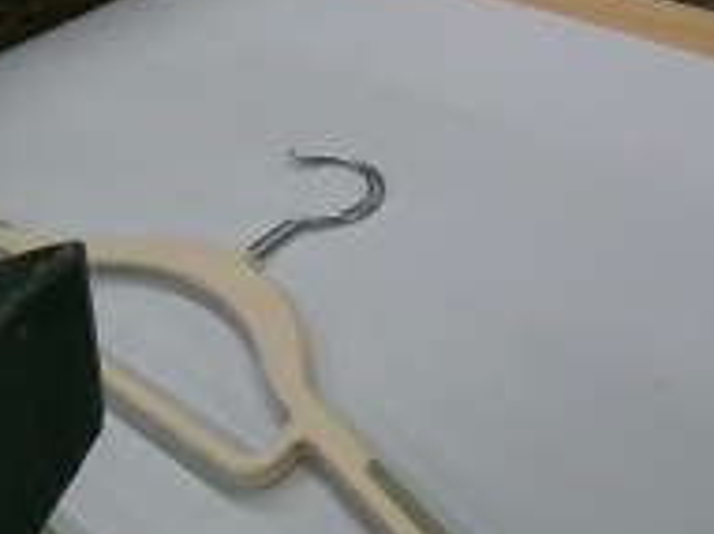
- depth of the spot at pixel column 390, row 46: 45.4 cm.
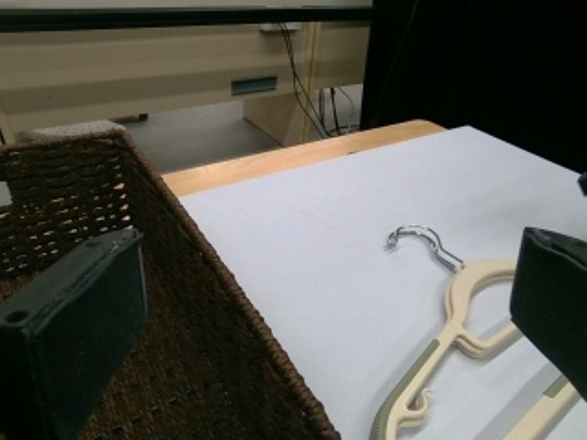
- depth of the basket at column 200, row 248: 21.3 cm.
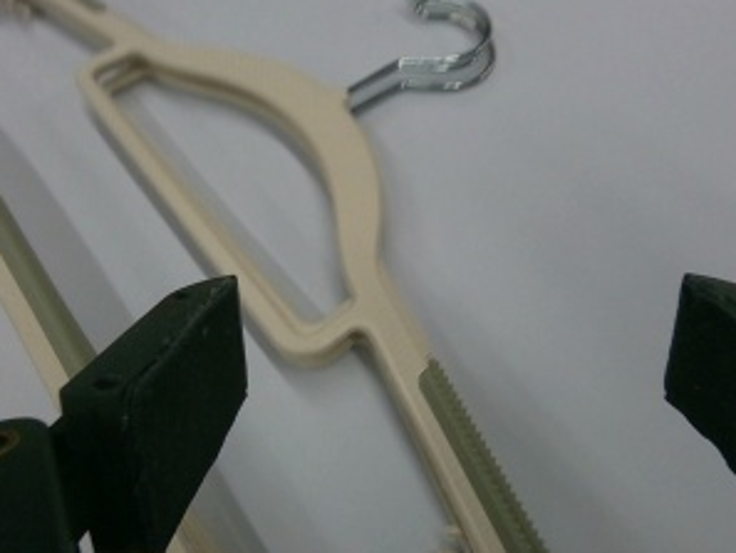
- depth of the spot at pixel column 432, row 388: 15.8 cm.
